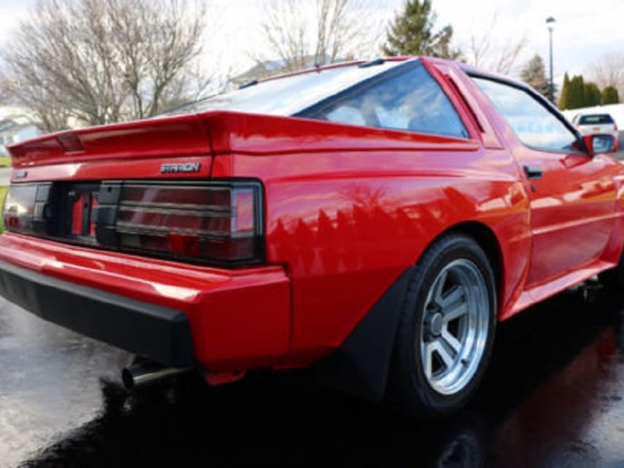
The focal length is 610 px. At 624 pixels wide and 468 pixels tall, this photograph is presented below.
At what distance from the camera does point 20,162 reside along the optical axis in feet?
9.88

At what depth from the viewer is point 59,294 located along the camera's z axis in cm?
229

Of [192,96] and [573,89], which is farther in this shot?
[573,89]

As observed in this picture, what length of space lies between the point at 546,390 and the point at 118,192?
2.11 metres

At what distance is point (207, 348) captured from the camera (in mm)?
1873

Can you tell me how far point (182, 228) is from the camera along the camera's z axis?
2.06 metres

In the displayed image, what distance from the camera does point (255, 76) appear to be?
18.2 m

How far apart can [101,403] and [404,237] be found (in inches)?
64.8

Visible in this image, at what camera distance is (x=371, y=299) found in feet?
7.24

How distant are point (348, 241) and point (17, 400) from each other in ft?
6.12

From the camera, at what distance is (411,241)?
90.5 inches

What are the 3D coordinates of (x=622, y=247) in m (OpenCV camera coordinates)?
(2.23, 0.10, 4.31)

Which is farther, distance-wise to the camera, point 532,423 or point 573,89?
point 573,89

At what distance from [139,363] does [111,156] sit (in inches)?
31.4

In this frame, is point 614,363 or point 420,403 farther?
point 614,363

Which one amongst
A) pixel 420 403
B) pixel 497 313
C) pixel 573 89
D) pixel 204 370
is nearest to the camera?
pixel 204 370

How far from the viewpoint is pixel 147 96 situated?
1501cm

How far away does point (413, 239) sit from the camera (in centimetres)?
231

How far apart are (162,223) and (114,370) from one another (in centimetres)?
148

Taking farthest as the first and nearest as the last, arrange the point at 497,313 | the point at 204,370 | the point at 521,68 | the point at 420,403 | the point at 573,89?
the point at 573,89, the point at 521,68, the point at 497,313, the point at 420,403, the point at 204,370

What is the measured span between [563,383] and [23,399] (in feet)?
8.49

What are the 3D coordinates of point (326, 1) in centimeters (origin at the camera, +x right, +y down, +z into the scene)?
(40, -649, 1690)

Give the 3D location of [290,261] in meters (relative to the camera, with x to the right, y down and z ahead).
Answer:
(-0.07, 0.09, 1.98)
